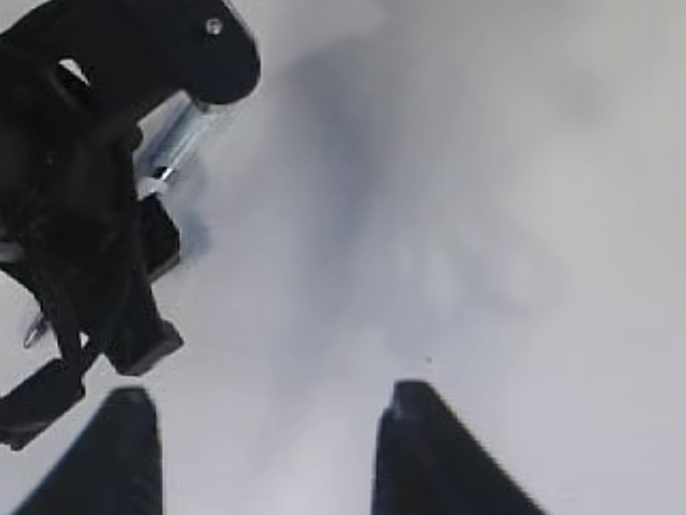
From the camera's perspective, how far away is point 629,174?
417 millimetres

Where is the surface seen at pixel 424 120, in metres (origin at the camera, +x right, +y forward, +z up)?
(0.033, 0.430, 0.056)

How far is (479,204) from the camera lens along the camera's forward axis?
0.42m

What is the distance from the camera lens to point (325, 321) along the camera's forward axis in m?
0.43

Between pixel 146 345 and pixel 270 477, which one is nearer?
pixel 146 345

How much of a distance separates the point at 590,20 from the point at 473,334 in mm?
135

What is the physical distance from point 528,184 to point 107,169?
0.595 ft

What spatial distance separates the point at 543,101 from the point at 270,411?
0.17 m

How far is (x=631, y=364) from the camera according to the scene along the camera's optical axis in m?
0.41

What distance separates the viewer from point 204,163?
1.443ft

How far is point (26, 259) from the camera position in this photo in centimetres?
31.6

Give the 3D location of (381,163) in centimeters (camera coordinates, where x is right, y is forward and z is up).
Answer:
(1.6, 43.0, 3.9)

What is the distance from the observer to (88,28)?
0.29 m

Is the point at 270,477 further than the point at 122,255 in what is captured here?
Yes

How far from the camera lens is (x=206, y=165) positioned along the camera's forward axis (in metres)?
0.44

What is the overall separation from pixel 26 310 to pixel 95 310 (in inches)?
4.93

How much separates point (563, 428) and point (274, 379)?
0.11 meters

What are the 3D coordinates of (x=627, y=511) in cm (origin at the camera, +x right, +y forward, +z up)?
(10.4, 40.4, -9.3)

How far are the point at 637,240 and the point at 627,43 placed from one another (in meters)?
0.08

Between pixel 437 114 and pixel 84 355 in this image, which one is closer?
pixel 84 355

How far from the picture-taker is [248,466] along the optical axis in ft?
1.39
